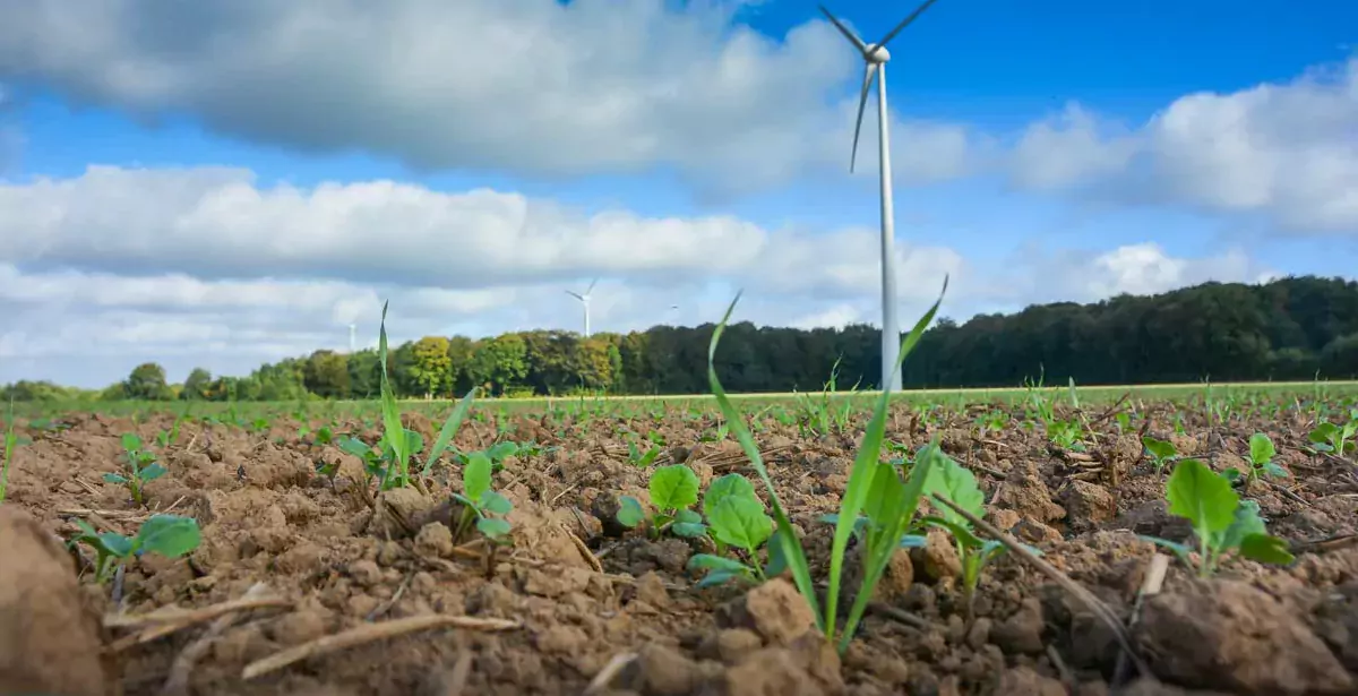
At full length, the dry twig at pixel 368,636 measures close to 7.1 cm.
Judging from the image, the tall grass blade at pixel 867,464 is about 10.2 cm long.
In this image, the depth of the dry twig at pixel 368,636 is roughly 27.5 cm.
Measured end to end, the green seedling at pixel 857,498 is approximately 10.0 cm.
The image puts the tall grass blade at pixel 867,464 at a depth of 29.5 cm.
Width-wise, the dry twig at pixel 368,636 comes in at 0.4 cm.
